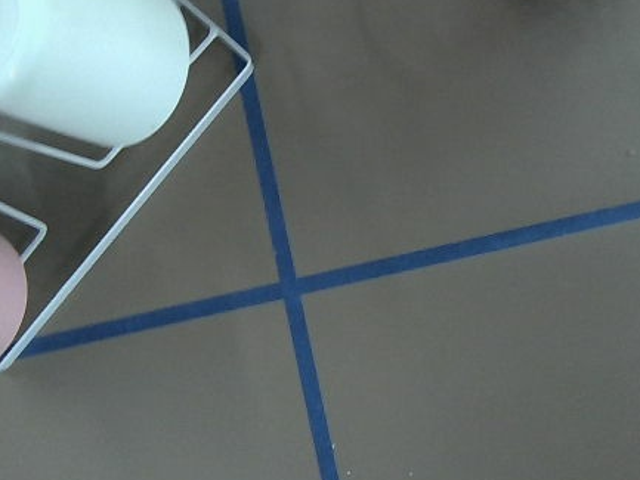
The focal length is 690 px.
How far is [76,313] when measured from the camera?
1.284 feet

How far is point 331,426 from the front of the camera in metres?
0.388

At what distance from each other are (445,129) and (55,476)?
29.5 cm

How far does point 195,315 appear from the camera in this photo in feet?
1.281

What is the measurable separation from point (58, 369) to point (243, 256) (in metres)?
0.122

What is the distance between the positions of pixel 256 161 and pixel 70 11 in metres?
0.157

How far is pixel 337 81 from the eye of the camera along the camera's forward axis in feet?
1.285

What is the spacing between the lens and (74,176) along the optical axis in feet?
1.284

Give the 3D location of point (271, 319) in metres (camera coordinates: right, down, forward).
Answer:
(-0.028, 0.045, 0.390)

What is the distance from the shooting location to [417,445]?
387mm

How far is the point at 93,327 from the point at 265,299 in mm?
98

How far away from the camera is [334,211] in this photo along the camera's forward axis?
1.281 ft

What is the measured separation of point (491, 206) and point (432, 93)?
72mm

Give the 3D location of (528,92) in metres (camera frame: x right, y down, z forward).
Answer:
(0.119, -0.084, 0.390)

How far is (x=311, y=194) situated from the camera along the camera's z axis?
39.1 cm

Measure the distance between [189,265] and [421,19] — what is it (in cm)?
19.3

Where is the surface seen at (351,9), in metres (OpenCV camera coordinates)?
(0.018, -0.133, 0.392)

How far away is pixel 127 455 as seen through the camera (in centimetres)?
38.9
